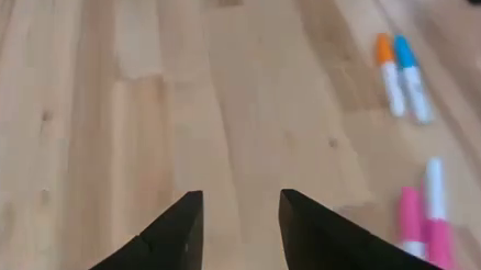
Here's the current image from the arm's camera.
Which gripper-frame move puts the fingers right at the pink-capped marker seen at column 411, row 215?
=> right 11.5 cm, down 6.2 cm, forward 9.9 cm
